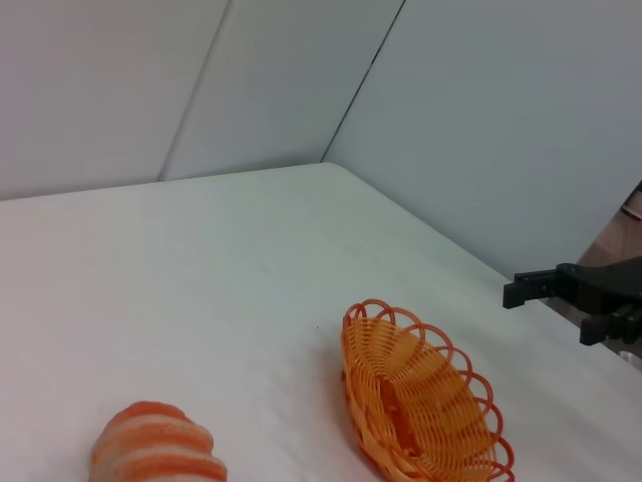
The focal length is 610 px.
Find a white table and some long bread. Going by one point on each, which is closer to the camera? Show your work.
White table: pixel (202, 272), depth ≈ 50.6 cm
Long bread: pixel (155, 446), depth ≈ 27.9 cm
Depths: 27.9 < 50.6
Answer: long bread
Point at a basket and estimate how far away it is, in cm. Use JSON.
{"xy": [421, 403], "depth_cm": 46.1}
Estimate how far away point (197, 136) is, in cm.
62.3
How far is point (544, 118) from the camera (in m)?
0.792
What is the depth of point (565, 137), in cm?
78.6
